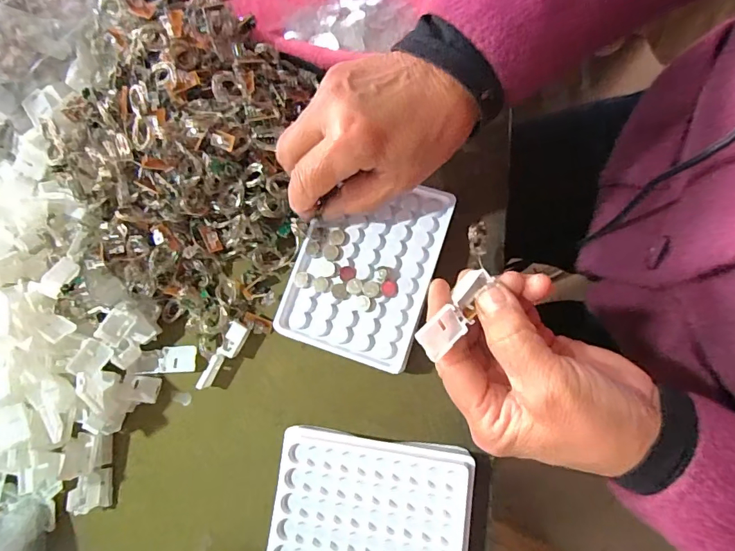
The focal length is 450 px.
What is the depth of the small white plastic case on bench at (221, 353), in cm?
33.4
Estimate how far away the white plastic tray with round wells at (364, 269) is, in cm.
31.8
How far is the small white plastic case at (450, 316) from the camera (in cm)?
24.7
